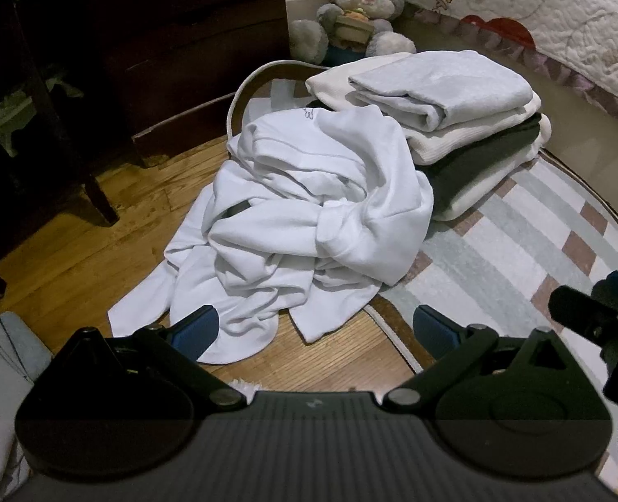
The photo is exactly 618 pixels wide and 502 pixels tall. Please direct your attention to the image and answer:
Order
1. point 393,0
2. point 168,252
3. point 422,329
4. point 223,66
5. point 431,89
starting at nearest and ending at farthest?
point 422,329, point 431,89, point 168,252, point 223,66, point 393,0

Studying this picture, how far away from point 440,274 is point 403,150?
6.49 inches

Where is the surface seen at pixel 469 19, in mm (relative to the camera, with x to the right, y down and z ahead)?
(372, -535, 487)

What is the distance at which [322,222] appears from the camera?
0.32 meters

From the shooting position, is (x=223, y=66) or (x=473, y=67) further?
(x=223, y=66)

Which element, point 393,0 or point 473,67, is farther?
point 393,0

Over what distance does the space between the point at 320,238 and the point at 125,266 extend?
0.30 metres

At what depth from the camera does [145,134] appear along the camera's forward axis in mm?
479

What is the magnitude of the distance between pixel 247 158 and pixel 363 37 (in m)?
0.49

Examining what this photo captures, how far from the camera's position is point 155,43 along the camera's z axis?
368 mm

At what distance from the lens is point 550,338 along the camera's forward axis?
74 millimetres

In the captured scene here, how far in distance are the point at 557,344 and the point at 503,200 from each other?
0.46 meters

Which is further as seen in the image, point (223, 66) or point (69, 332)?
point (223, 66)

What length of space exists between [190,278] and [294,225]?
0.474ft

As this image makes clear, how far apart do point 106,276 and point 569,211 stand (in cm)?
80.1

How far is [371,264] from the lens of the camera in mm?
315

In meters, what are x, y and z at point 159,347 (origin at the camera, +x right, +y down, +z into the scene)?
(-0.046, 0.030, 0.083)

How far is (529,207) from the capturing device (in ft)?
1.40

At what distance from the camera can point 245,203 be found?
34.5 cm

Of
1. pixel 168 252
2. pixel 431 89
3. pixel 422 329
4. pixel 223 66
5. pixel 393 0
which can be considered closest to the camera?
pixel 422 329

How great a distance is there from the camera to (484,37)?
1.599 ft

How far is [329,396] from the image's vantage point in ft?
0.21

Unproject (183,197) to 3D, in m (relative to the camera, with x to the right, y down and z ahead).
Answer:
(-0.209, -0.088, 0.477)
